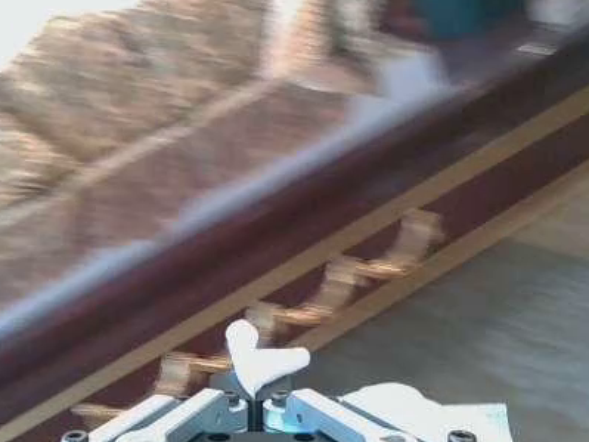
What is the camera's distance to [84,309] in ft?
1.53

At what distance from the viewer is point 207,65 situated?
199.2 cm

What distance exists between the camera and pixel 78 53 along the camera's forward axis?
1.90 meters

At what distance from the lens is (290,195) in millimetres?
528
